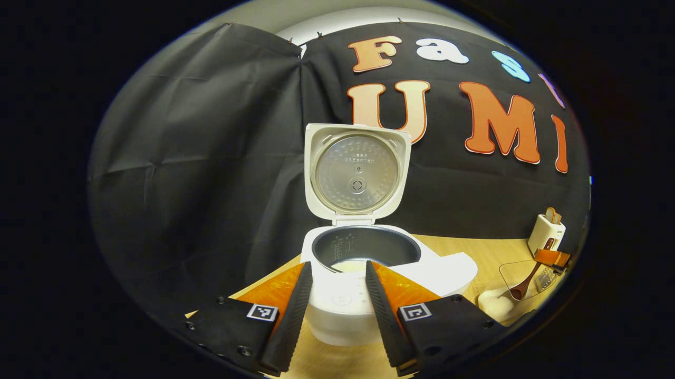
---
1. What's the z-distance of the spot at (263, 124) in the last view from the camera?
59.8cm
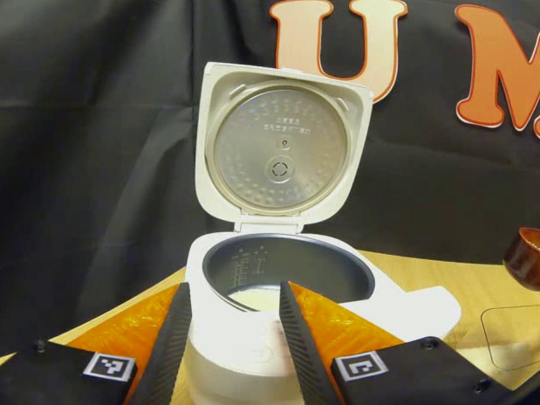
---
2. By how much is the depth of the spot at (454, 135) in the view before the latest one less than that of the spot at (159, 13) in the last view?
13.0cm
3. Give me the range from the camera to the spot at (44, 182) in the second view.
43.0cm
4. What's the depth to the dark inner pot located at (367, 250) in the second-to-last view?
39.0cm
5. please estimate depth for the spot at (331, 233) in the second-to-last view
35.5cm
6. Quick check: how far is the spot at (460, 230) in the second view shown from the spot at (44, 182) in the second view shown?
92.1cm
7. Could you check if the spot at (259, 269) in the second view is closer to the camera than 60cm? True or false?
True
